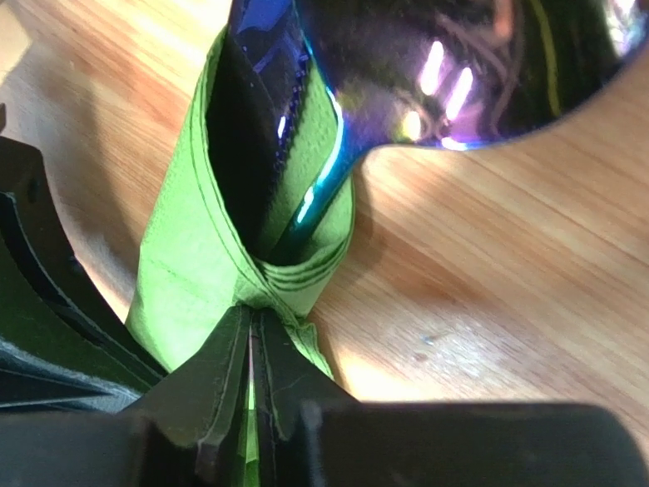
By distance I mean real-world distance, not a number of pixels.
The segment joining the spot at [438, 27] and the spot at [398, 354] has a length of eighty-one millimetres.
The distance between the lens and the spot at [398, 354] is one hundred thirty-two millimetres.
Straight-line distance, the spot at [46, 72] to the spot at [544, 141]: one hundred twenty-nine millimetres.
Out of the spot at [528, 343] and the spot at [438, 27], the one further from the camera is the spot at [528, 343].
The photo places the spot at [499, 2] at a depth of sixty-eight millimetres.
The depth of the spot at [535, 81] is seventy-one millimetres.
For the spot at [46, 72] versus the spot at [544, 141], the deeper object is the spot at [46, 72].
